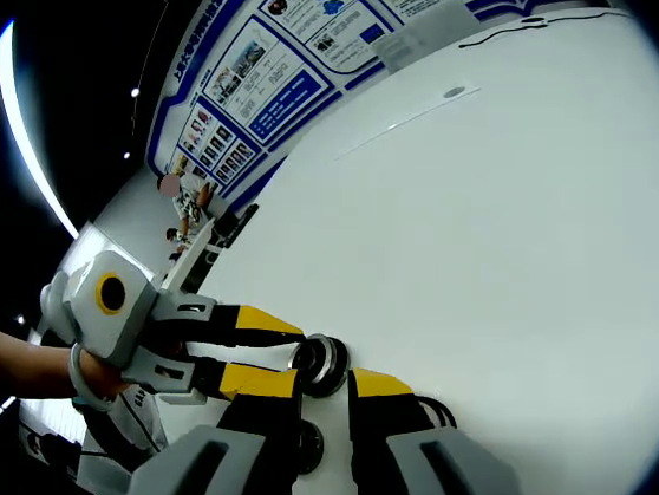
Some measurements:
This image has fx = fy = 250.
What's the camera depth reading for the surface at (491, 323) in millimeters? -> about 102 mm
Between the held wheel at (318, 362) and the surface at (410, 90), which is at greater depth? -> the surface at (410, 90)
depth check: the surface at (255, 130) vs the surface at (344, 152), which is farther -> the surface at (255, 130)
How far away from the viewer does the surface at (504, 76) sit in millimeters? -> about 230 mm
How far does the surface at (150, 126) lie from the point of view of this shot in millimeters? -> about 2727 mm
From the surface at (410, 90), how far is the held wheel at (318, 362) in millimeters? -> about 566 mm
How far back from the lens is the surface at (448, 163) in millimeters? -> about 210 mm
